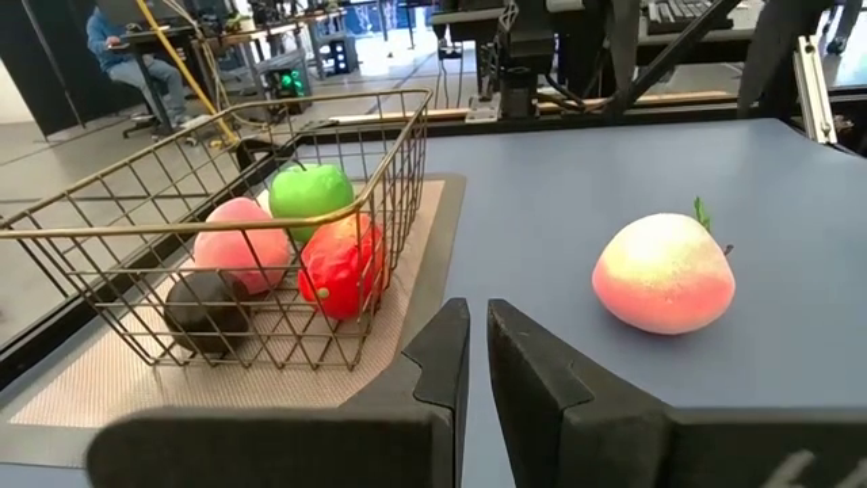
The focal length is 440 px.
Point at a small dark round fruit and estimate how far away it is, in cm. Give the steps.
Location: (209, 285)
Endpoints: (206, 271), (206, 353)
Apparent size = 353 - 271 = 82 px
Physical size: about 5.8 cm
Depth = focal length * physical size / apparent size = 440 * 5.8 / 82 = 31.1 cm
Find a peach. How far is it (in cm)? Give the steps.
Location: (664, 278)
Endpoints: (627, 225), (696, 329)
Apparent size = sqrt((696 - 627)^2 + (329 - 225)^2) = 125 px
Physical size: about 7.6 cm
Depth = focal length * physical size / apparent size = 440 * 7.6 / 125 = 26.8 cm
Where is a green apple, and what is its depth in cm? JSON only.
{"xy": [312, 191], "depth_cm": 41.0}
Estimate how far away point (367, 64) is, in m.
4.941
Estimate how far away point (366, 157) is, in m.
0.677
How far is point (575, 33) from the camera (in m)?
0.915
